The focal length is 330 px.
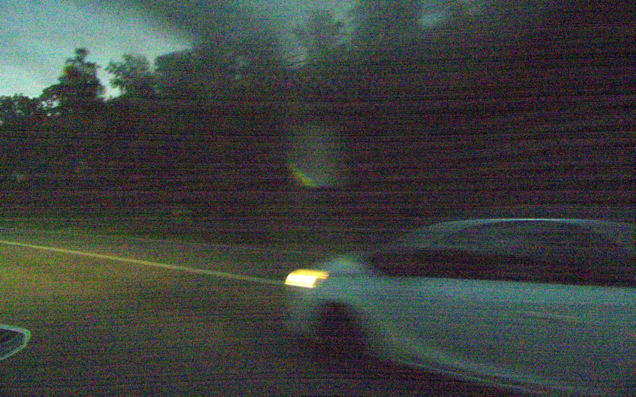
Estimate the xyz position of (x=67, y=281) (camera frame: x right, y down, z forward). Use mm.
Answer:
(-5036, 1474, 6512)

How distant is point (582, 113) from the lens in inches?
439

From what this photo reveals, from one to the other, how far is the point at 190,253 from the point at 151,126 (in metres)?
19.8

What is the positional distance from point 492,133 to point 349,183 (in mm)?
6170

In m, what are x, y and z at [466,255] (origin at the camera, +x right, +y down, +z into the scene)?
(1.35, 0.45, 2.96)

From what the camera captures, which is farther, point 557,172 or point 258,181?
point 258,181

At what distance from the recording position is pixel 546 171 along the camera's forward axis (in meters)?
11.7

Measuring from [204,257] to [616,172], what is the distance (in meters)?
13.1

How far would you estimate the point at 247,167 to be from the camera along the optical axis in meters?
19.1

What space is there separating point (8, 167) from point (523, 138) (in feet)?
186

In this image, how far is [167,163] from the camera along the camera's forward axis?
22.6m

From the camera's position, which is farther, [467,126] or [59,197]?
[59,197]

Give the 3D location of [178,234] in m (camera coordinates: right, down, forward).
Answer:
(-6.56, 1.33, 15.21)

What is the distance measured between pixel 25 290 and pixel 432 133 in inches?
531

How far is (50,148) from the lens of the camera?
3687 cm

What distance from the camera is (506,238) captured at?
2.54m

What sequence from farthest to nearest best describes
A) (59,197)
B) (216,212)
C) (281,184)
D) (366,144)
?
(59,197) → (216,212) → (281,184) → (366,144)

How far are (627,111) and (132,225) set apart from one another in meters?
22.8

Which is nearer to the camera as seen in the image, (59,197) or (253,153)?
(253,153)

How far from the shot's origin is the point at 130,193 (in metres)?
25.7

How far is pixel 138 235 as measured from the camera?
16.6 meters

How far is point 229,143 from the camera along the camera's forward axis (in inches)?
796

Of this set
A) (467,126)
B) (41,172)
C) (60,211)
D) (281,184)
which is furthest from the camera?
(41,172)
